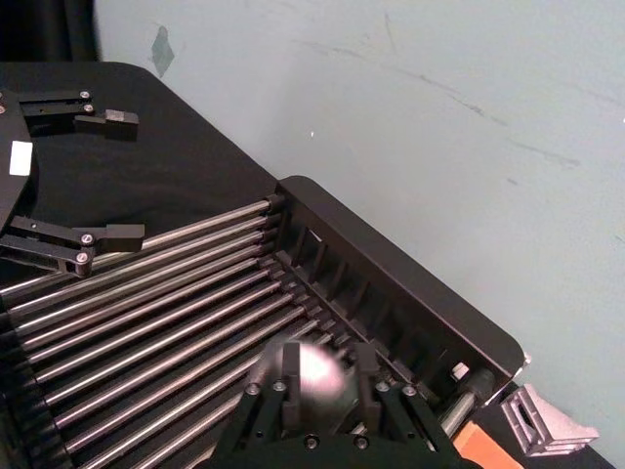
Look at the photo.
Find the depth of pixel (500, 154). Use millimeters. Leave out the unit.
292
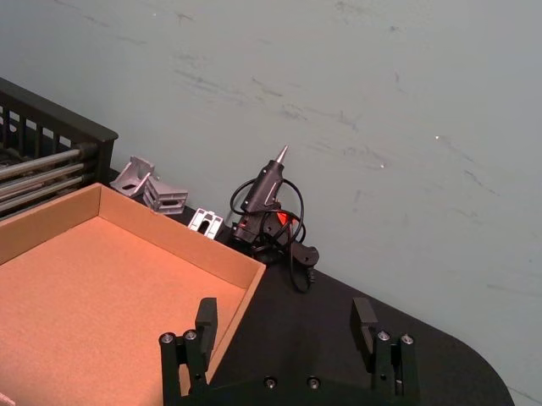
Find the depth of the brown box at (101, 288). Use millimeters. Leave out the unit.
285
